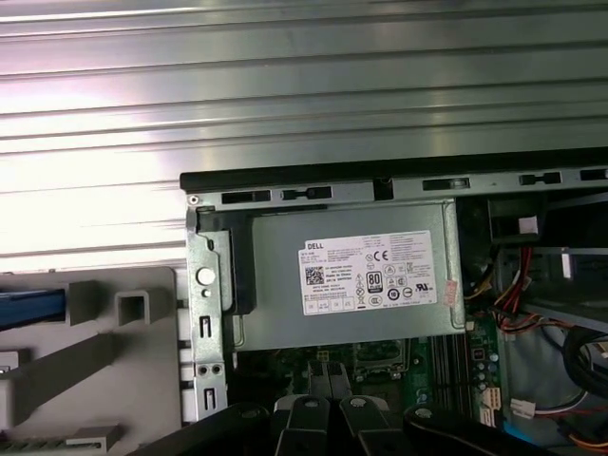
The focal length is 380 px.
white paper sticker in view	yes
